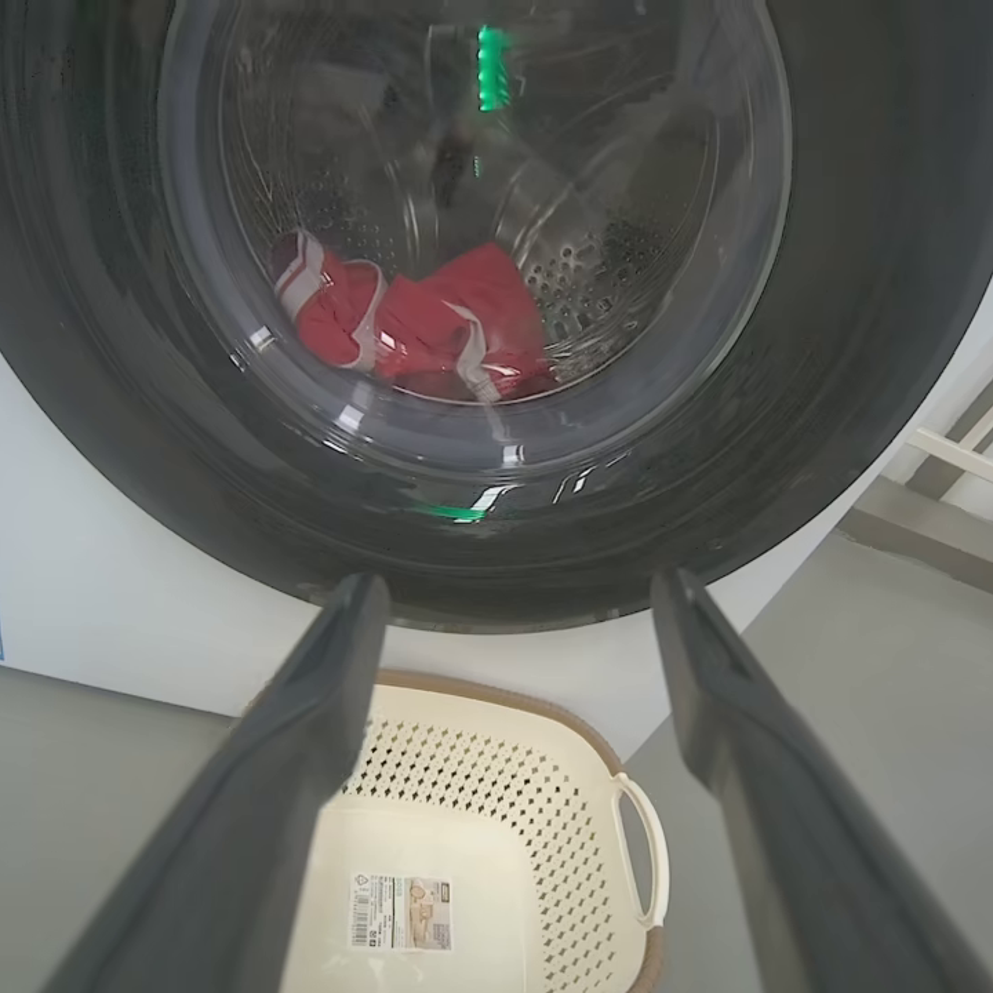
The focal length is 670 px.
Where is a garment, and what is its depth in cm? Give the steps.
Location: (440, 335)
Edge pixels: (284, 308), (540, 327)
Size in the image = √((540 − 284)² + (327 − 308)²) = 257 px
Physical size ≈ 17.0 cm
Depth = focal length × physical size ÷ size in the image = 670 × 17.0 ÷ 257 = 44.3 cm
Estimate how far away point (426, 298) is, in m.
0.447
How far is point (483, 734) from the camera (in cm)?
54.3
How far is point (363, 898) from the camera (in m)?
0.497
